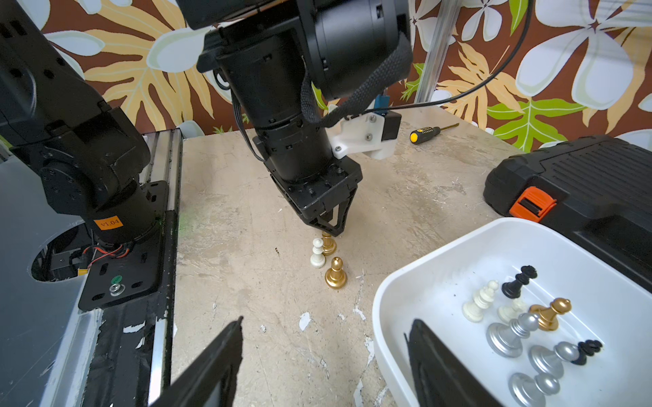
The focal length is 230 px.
Between the surface at (488, 186) and the surface at (322, 126), the one lying at greater depth is the surface at (488, 186).
Out of the surface at (429, 122) and the surface at (235, 56), closest to the camera is the surface at (235, 56).
The camera is separated from the surface at (210, 189) by 39.1 centimeters.
The surface at (415, 26) lies at roughly 62.8 centimeters from the camera.
Relative to the camera, the surface at (502, 115) sits at a depth of 58.1 centimeters.
The segment joining the surface at (235, 56) and the surface at (415, 26) has a length of 68.2 centimeters.
